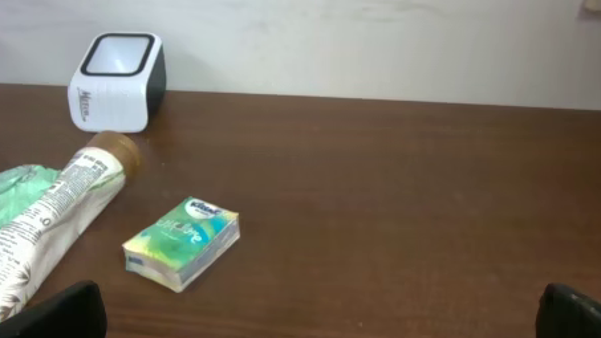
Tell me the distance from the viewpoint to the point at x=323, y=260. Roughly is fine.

0.35 m.

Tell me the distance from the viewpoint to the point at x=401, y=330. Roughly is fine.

0.29 m.

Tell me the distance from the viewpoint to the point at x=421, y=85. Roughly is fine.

0.61 m.

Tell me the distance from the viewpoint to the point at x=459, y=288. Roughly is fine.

0.32 m.

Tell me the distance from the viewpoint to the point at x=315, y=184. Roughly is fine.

0.44 m.

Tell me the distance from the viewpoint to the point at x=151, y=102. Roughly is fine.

0.54 m.

